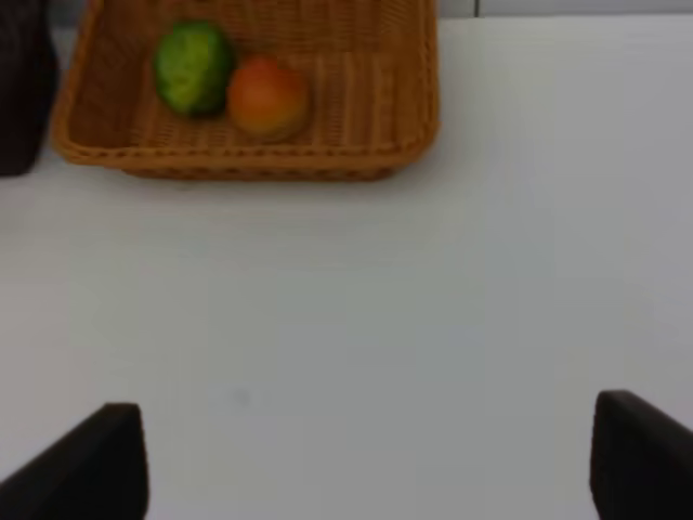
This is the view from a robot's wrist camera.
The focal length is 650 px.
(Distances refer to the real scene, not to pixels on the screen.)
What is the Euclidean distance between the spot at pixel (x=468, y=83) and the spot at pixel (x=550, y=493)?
0.325 m

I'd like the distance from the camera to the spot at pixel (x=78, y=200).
0.535 m

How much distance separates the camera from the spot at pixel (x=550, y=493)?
0.394 m

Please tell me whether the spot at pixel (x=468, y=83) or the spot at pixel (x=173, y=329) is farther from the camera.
the spot at pixel (x=468, y=83)

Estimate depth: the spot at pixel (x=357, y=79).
0.539 m

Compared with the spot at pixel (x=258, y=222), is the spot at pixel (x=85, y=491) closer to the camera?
yes

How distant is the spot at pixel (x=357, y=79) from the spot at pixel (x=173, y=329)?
0.250 m

